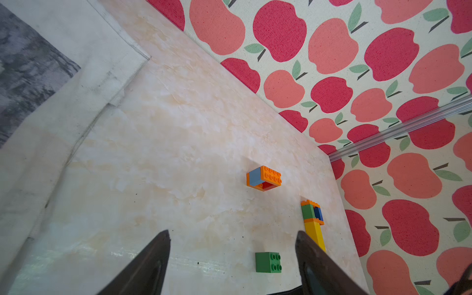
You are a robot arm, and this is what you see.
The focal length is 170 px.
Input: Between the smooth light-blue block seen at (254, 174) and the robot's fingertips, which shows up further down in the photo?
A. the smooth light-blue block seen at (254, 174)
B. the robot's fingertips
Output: B
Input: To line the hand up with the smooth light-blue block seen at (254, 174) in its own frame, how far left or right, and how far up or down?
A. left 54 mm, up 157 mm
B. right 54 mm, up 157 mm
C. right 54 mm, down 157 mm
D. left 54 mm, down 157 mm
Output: C
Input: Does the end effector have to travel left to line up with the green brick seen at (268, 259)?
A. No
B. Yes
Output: A
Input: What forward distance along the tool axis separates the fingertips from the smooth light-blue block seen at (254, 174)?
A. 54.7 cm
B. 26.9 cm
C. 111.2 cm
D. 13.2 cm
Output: B
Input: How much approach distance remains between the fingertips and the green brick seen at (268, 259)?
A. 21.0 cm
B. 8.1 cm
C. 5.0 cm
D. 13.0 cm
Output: D
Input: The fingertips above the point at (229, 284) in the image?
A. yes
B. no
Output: A
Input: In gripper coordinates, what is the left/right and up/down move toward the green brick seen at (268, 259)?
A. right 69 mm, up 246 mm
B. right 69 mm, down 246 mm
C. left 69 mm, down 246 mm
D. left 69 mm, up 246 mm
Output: B
